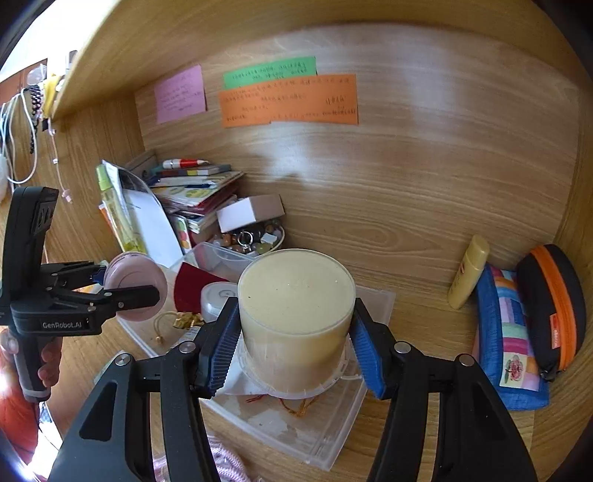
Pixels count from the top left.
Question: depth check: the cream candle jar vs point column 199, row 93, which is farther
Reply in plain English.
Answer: The more distant is point column 199, row 93.

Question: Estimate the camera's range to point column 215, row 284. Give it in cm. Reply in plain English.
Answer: 27.8 cm from the camera.

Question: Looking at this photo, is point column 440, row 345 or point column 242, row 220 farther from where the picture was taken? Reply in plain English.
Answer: That would be point column 242, row 220.

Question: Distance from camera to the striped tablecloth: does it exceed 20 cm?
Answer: I can't spot any striped tablecloth.

